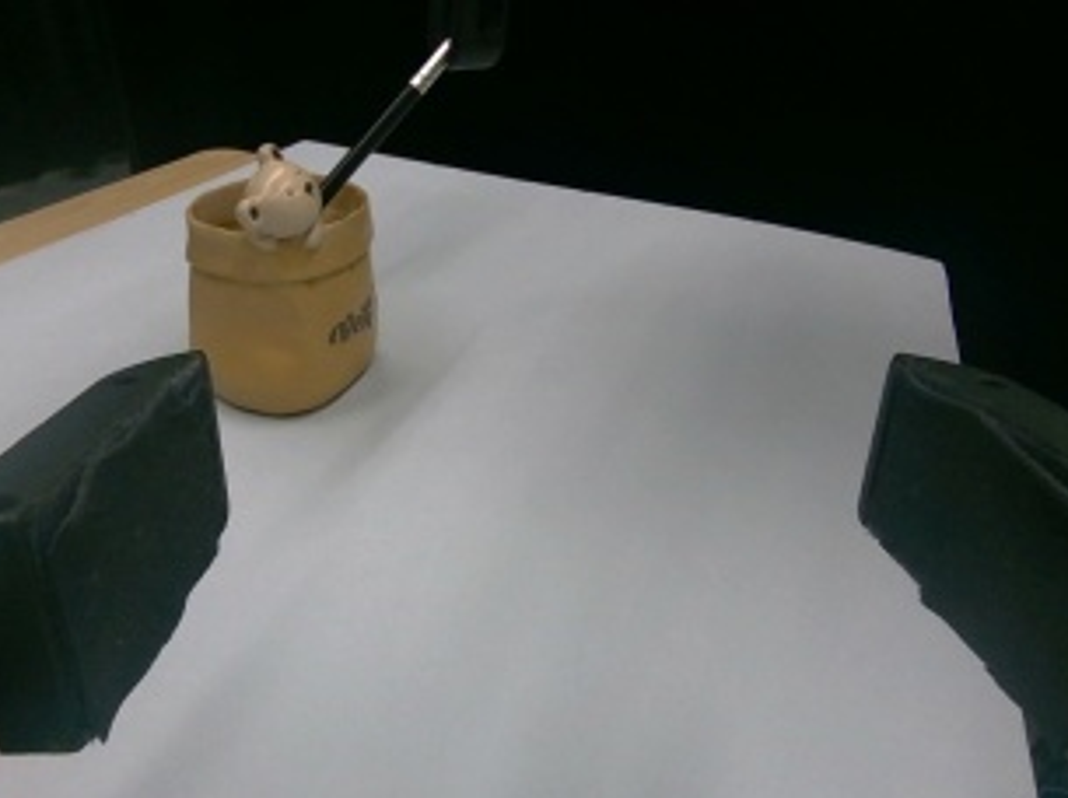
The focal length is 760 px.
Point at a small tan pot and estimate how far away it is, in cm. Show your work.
Location: (285, 299)
Edge pixels: (189, 302), (374, 294)
Size in the image = sqrt((374 - 189)**2 + (302 - 294)**2) = 185 px
True size ~ 7.5 cm
Distance from the camera = focal length * true size / size in the image = 760 * 7.5 / 185 = 30.8 cm
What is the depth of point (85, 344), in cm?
36.1
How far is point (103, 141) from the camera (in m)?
2.364
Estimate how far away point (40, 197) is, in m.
2.240
